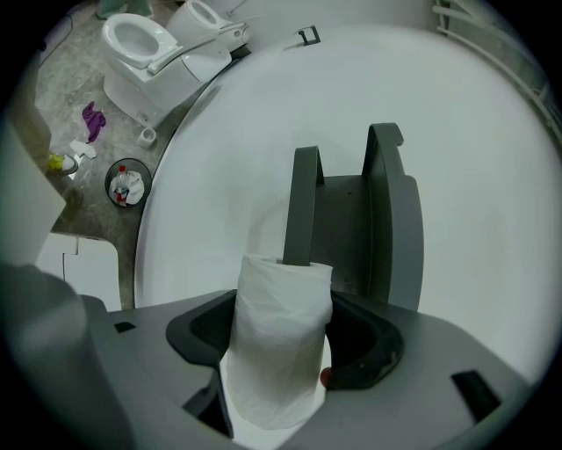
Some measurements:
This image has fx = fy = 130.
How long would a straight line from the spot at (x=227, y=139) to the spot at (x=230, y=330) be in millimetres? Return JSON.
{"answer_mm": 337}
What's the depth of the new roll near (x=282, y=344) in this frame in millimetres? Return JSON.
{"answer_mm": 60}
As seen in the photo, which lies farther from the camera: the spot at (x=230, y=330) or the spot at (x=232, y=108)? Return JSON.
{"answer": "spot at (x=232, y=108)"}
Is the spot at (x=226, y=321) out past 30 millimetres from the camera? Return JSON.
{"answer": true}
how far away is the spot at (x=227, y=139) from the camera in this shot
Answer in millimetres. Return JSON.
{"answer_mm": 260}
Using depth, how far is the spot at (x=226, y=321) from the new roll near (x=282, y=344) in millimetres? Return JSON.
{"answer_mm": 35}
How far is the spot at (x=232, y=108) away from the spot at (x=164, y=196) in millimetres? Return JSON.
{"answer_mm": 320}
